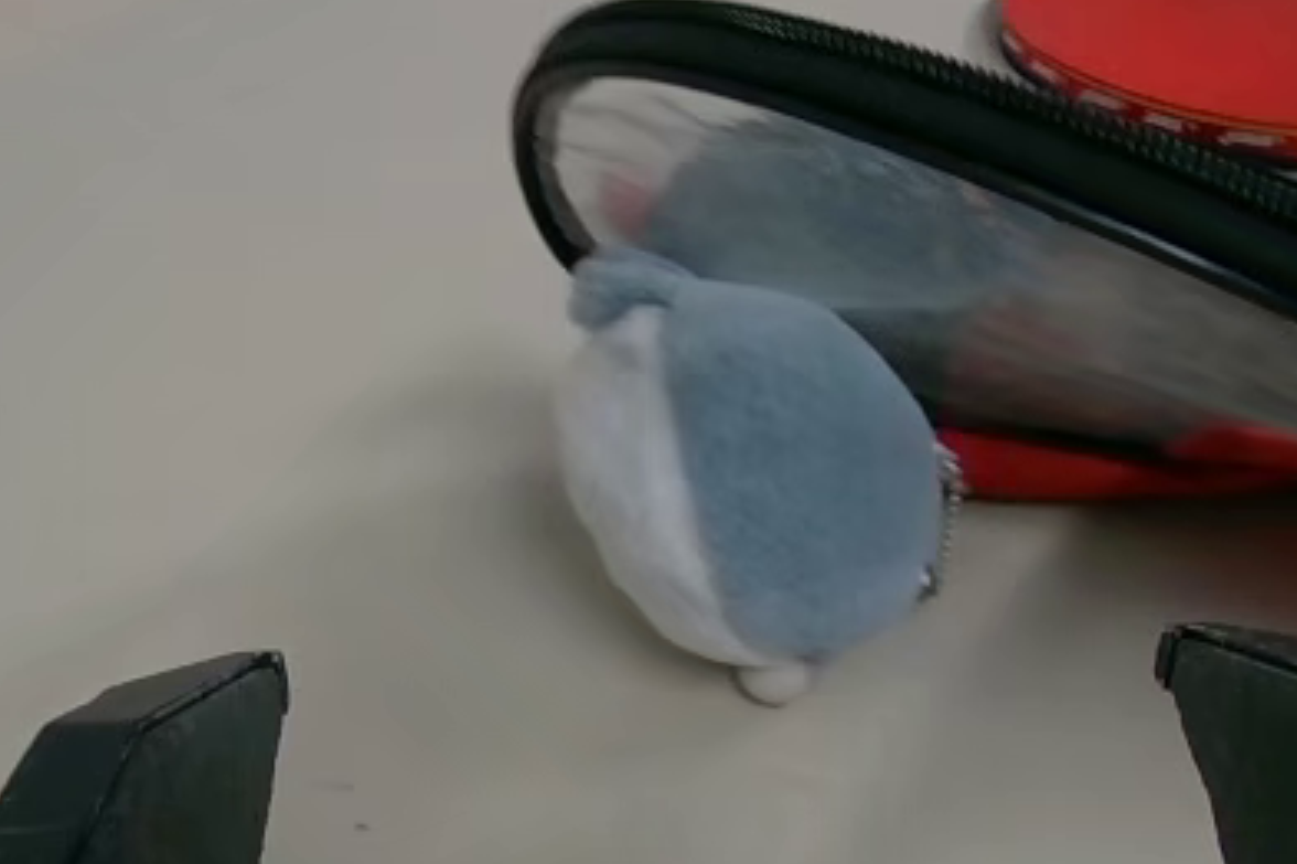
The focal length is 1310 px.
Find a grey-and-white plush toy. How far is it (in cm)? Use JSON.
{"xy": [742, 475], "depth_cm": 21.0}
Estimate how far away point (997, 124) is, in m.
0.172
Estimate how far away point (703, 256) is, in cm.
23.1
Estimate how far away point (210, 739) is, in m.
0.086
